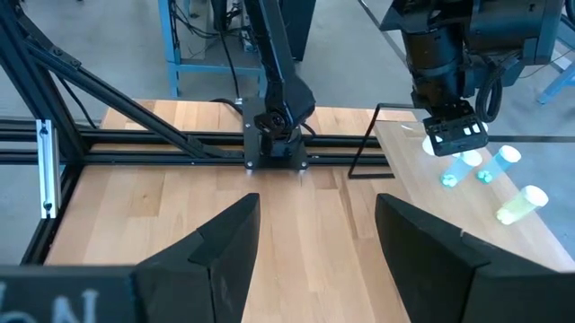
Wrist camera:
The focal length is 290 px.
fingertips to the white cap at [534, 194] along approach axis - 0.226 metres
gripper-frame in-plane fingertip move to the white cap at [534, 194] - 0.304 metres right, 0.113 metres down
